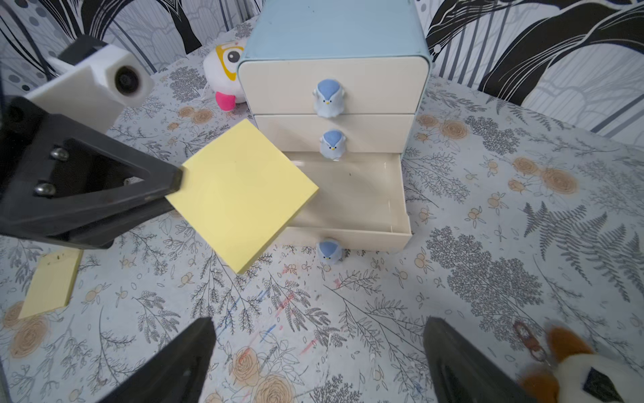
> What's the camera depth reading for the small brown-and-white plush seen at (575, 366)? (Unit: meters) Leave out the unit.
0.190
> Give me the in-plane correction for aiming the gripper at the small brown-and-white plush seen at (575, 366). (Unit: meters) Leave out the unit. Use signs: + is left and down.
(-0.215, +0.113)
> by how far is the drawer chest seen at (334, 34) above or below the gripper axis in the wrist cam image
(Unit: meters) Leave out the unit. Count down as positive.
-0.123
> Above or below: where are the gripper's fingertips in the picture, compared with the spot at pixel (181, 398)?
above
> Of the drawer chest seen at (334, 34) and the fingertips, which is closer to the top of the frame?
the drawer chest seen at (334, 34)
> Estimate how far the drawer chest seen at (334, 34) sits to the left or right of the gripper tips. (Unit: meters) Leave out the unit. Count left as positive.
-0.012
